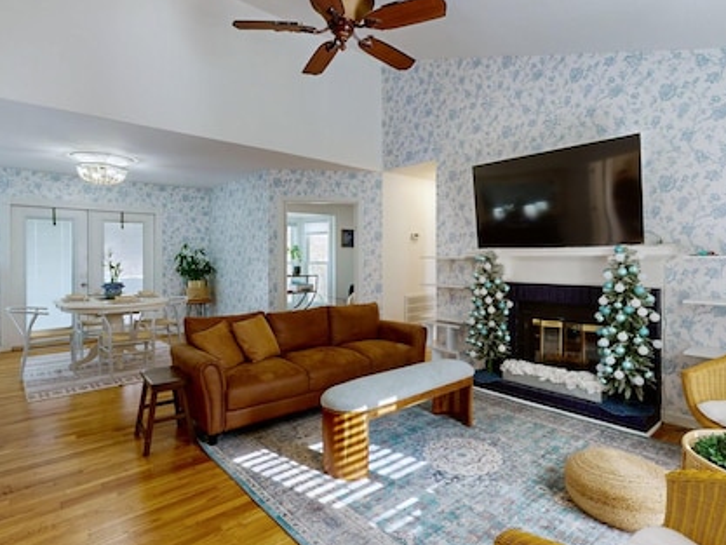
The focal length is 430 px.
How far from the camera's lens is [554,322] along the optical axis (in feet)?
13.2

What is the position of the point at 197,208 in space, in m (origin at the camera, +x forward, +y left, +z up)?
(7.20, 2.75, 1.09)

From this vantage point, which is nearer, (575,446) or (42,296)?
(575,446)

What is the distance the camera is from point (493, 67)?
14.4 feet

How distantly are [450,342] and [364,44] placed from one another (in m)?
3.28

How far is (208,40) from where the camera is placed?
13.2 feet

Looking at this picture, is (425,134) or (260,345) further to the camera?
(425,134)

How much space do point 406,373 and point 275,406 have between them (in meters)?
1.00

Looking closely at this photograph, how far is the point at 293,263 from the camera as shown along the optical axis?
384 inches

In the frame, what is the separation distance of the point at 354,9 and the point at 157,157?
3270 mm

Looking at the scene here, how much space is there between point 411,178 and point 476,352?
2.79 m

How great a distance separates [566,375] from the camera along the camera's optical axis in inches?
143

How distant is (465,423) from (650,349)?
1.54 m

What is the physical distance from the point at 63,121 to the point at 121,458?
2737 mm

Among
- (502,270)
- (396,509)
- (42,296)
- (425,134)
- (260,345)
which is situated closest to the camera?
(396,509)

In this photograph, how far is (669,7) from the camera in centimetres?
267

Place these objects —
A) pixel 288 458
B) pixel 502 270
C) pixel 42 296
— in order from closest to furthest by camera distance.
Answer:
pixel 288 458 → pixel 502 270 → pixel 42 296

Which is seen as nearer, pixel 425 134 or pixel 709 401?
pixel 709 401

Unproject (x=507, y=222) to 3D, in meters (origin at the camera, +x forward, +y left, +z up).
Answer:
(4.10, -1.42, 0.50)

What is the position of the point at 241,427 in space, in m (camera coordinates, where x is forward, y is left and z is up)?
(3.23, 0.89, -1.14)

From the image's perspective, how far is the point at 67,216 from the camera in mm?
6223

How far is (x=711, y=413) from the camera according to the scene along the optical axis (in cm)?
243

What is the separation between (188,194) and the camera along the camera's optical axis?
7.12 metres
